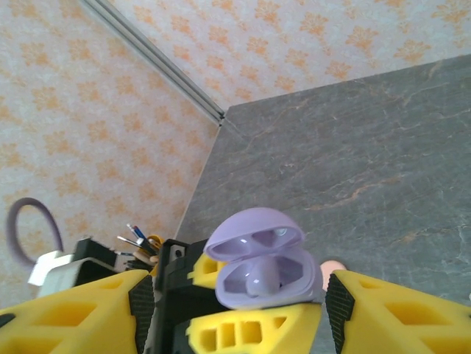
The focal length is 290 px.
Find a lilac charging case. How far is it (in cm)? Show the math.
Pixel: (268, 272)
Edges: (248, 209), (274, 306)
Apparent span = √((274 - 248)² + (306 - 209)²) = 100 px
True span ≈ 4.4 cm
Distance = focal length · true span / apparent span = 290 · 4.4 / 100 = 12.8 cm
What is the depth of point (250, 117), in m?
0.81
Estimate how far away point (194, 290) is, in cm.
16.8
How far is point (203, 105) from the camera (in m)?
0.91
